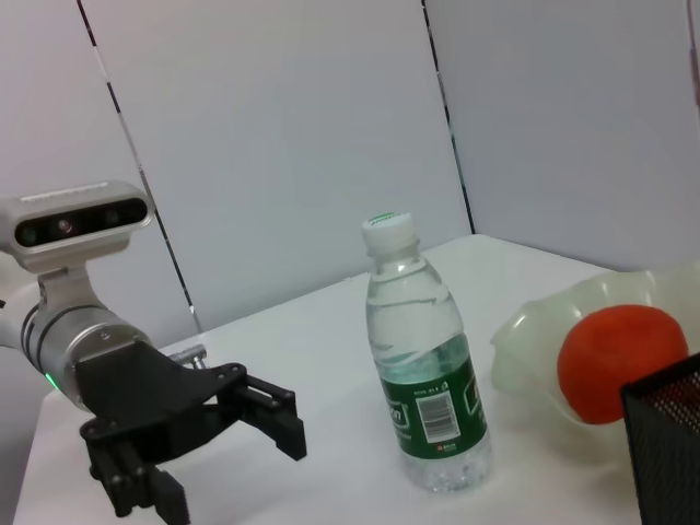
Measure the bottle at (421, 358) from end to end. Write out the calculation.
Physical size: about 18.0 cm
Endpoints: (388, 214), (453, 492)
Size in pixels = sqrt((453 - 388)^2 + (492 - 214)^2) = 285 px
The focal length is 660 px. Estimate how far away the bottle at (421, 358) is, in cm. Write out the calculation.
Distance from the camera = focal length * physical size / size in pixels = 660 * 18.0 / 285 = 41.7 cm
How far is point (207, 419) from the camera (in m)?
0.355
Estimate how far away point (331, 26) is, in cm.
83.4
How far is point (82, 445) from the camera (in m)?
0.632
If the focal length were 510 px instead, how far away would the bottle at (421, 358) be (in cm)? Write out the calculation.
Distance from the camera = focal length * physical size / size in pixels = 510 * 18.0 / 285 = 32.2 cm
